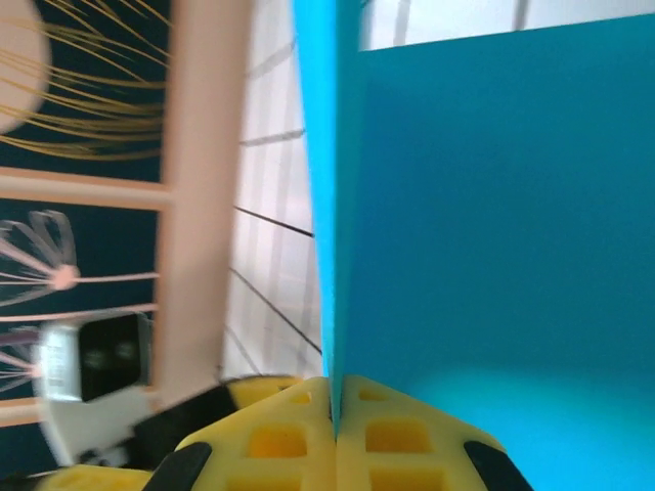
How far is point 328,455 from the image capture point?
0.198 ft

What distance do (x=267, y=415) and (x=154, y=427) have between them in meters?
0.18

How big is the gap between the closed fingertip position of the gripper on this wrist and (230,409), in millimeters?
174

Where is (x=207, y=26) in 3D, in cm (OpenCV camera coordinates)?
(-18.8, -35.1, 62.9)

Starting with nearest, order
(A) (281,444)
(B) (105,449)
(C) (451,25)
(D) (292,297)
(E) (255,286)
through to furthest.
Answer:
(A) (281,444)
(B) (105,449)
(C) (451,25)
(D) (292,297)
(E) (255,286)

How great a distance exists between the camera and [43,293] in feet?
1.98

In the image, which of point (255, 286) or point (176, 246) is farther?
point (176, 246)

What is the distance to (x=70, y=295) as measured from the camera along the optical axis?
0.62 metres

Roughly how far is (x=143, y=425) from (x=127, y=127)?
53.3cm

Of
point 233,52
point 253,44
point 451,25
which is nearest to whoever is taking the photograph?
point 451,25

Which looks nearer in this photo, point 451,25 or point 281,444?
point 281,444

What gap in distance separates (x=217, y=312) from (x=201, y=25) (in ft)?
1.54

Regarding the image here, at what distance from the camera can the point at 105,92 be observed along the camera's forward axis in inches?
23.42

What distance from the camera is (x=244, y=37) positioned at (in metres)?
0.65

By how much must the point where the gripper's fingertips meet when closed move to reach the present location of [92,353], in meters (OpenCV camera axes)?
(-0.120, 0.018, 0.108)

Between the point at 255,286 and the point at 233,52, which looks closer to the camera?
the point at 255,286

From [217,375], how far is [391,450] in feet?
2.35

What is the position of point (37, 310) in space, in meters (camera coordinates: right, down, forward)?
(-0.436, 0.091, 0.602)

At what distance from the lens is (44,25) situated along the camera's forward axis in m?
0.55

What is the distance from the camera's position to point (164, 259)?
26.28 inches

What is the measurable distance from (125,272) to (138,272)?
0.064ft

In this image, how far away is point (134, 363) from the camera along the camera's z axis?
0.727 feet

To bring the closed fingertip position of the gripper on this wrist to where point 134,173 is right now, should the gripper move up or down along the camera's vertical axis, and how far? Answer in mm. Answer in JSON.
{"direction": "up", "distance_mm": 154}

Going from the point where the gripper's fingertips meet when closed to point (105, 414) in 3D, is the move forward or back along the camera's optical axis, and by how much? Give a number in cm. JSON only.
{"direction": "forward", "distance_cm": 11.9}

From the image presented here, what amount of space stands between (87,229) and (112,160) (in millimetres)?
113

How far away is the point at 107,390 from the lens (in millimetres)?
206

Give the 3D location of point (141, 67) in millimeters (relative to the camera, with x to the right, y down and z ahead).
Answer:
(-281, -278, 608)
